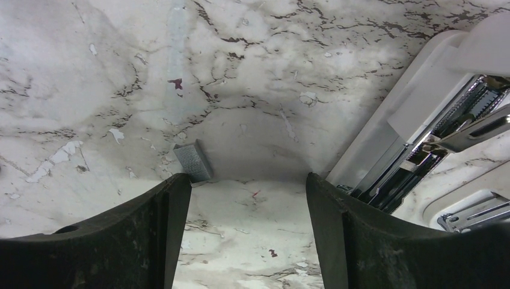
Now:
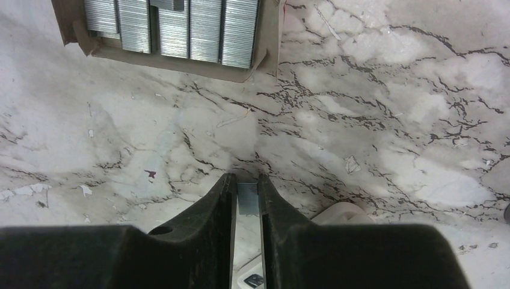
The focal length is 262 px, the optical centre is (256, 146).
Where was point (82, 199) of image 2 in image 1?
[117, 148]
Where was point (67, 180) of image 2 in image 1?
[94, 128]
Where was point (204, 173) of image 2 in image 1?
[238, 57]
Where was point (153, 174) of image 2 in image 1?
[179, 83]
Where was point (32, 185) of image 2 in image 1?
[64, 146]
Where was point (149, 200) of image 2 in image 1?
[187, 123]
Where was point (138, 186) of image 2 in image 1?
[168, 107]
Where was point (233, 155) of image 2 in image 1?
[267, 13]
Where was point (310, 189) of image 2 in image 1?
[386, 32]
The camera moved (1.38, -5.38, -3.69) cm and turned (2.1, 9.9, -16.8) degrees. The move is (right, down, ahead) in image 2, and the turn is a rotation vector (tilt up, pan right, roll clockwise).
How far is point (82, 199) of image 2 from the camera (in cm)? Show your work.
In image 1: (117, 148)
Lens distortion: small
Corrected for the turn = (117, 148) rotated by (-2.1, -9.9, 16.8) degrees = (58, 106)
Shift in y = 106 - 199 = -93 px
Pixels from centre = 106 - 146 = -40 px
Depth = (focal length · move down - pixels from centre · move ahead) / shift = (262 · (-5.38) - (-40) · (-3.69)) / (-93) = (-1409.56 - 147.6) / (-93) = -1557.16 / (-93) = 16.7 cm
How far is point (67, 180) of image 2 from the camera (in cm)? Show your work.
In image 1: (94, 128)
Lens distortion: small
Corrected for the turn = (94, 128) rotated by (-2.1, -9.9, 16.8) degrees = (38, 77)
Shift in y = 77 - 180 = -103 px
Pixels from centre = 77 - 146 = -69 px
Depth = (focal length · move down - pixels from centre · move ahead) / shift = (262 · (-5.38) - (-69) · (-3.69)) / (-103) = (-1409.56 - 254.61) / (-103) = -1664.17 / (-103) = 16.2 cm
